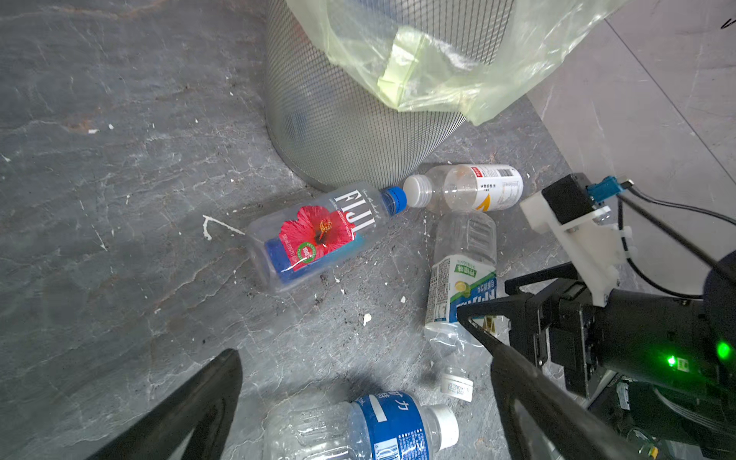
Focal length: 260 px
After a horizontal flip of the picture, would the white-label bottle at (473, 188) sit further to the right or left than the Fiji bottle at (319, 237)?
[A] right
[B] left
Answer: B
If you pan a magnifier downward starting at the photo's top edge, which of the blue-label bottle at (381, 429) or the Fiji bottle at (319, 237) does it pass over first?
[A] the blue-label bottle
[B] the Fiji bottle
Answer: B
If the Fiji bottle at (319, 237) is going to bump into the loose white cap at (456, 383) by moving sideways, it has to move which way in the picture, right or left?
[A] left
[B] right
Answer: B
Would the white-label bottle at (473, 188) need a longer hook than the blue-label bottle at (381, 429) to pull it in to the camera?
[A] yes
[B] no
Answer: A
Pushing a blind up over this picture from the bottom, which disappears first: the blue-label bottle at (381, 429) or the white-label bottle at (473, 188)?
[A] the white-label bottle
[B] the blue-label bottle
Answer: B
